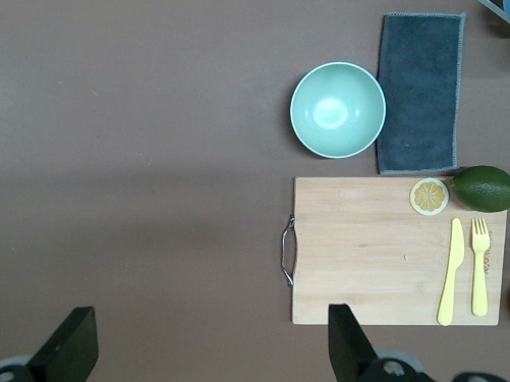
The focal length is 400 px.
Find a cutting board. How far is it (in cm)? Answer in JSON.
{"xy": [372, 255], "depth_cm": 61.3}
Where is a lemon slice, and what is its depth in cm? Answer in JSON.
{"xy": [428, 197], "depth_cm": 60.0}
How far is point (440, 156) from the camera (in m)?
0.603
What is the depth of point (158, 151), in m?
0.610
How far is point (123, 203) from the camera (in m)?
0.619
